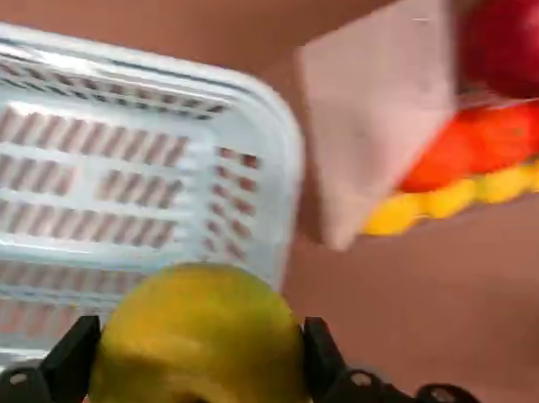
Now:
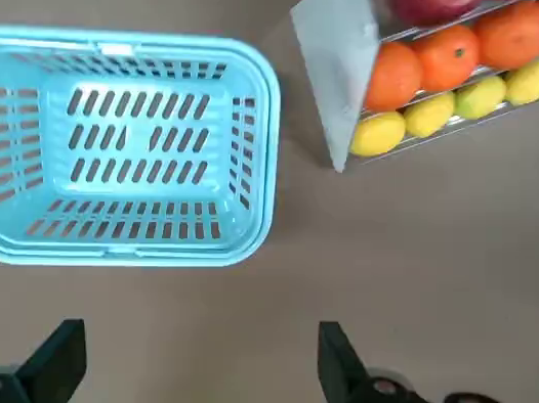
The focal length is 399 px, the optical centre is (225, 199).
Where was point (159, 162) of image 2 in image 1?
[112, 216]
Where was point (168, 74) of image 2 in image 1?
[137, 105]
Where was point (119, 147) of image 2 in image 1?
[59, 191]
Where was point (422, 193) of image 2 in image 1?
[425, 281]
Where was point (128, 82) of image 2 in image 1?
[81, 108]
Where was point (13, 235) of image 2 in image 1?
out of view
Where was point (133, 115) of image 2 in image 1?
[84, 151]
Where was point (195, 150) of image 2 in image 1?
[161, 206]
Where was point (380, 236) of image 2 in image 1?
[374, 328]
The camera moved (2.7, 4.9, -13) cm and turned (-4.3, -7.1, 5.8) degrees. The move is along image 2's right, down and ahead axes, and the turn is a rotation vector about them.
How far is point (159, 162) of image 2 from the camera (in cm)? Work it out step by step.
Same point in image 1: (112, 216)
Lens distortion: small
Corrected for the turn = (112, 216) rotated by (4.3, 7.1, -5.8) degrees = (165, 195)
Shift in y = 195 - 162 = 33 px
Pixels from centre = 195 - 199 = -4 px
Depth = (focal length × move down - pixels from centre × move ahead) / shift = (399 × 4.9 - (-4) × (-13)) / 33 = (1955.1 - 52) / 33 = 1903.1 / 33 = 57.7 cm
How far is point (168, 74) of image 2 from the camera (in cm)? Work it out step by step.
Same point in image 1: (137, 105)
Lens distortion: small
Corrected for the turn = (137, 105) rotated by (4.3, 7.1, -5.8) degrees = (176, 82)
Shift in x = 176 - 168 = 8 px, too small to triangulate
Depth by eye ≈ 50.4 cm
